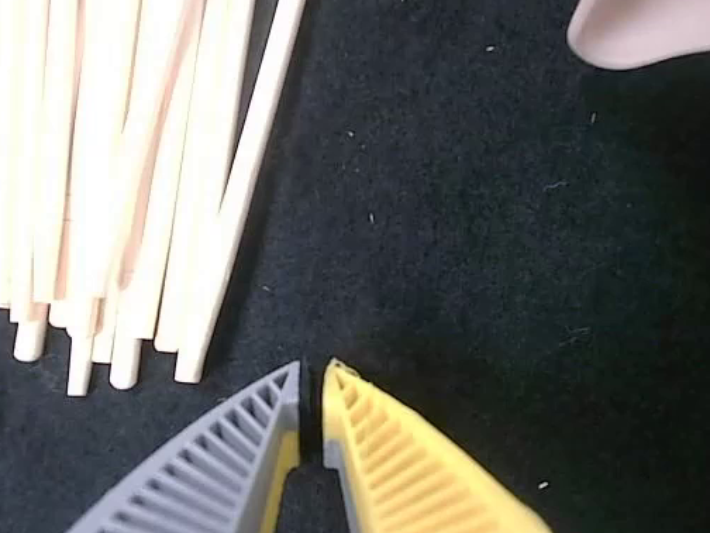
Q: Depth ordering question: point x=469, y=506 in front of point x=85, y=10 relative to the camera?
A: yep
Q: How far back from the lens is point x=493, y=193?
A: 5.3 inches
Q: Point x=572, y=167 is how far from the camera?
A: 5.3 inches
Q: What distance separates point x=69, y=251 from the camera?
A: 5.5 inches
Q: How far is point x=572, y=167 away from point x=69, y=251?
A: 4.3 inches
Q: Tell me how far into the scene point x=667, y=254 sits, measured from the camera.
A: 5.1 inches
Q: Work out how far point x=66, y=433 is from the camera's viewpoint.
A: 5.5 inches
